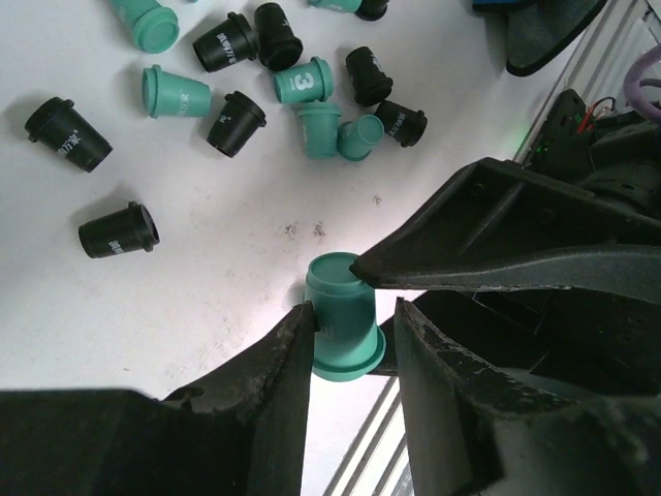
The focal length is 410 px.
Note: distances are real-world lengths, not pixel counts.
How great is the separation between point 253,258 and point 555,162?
1.101 ft

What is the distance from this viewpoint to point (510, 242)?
154 millimetres

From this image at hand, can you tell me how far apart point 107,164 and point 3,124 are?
64 millimetres

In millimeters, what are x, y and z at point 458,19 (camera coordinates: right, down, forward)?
(134, -242, 422)

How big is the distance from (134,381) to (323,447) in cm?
17.1

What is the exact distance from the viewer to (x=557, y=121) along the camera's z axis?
47.0 centimetres

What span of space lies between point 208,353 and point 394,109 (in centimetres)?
26.1

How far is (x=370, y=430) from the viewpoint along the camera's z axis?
0.38m

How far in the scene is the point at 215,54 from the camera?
0.30 m

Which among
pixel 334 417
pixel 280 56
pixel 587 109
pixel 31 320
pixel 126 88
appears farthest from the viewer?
pixel 587 109

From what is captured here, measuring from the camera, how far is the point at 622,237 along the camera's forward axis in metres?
0.14

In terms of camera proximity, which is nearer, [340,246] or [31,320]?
[31,320]

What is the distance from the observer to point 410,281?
140 millimetres

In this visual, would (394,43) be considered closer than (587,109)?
Yes

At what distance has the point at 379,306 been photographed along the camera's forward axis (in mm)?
381

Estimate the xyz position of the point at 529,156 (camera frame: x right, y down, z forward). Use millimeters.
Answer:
(228, -106, 461)

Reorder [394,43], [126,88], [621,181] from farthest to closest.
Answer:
1. [394,43]
2. [126,88]
3. [621,181]

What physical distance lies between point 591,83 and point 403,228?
19.71 inches

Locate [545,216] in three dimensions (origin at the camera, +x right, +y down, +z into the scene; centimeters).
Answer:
(8.6, -1.3, 16.0)

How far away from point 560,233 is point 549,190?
17mm

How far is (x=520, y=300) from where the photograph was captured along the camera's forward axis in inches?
7.55

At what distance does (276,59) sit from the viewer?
0.32m

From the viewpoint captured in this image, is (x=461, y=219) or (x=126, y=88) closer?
(x=461, y=219)
